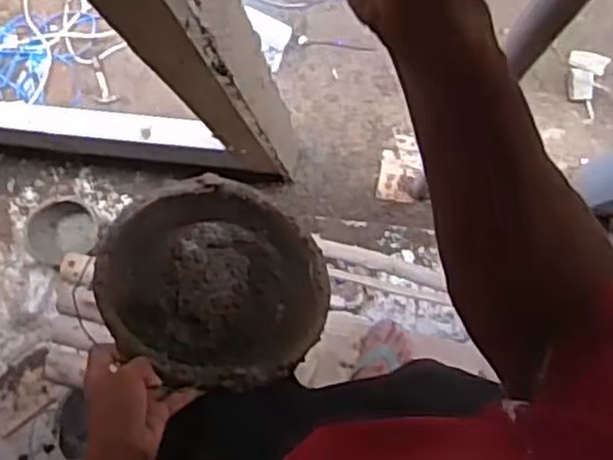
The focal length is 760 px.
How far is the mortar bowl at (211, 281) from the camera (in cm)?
81.3
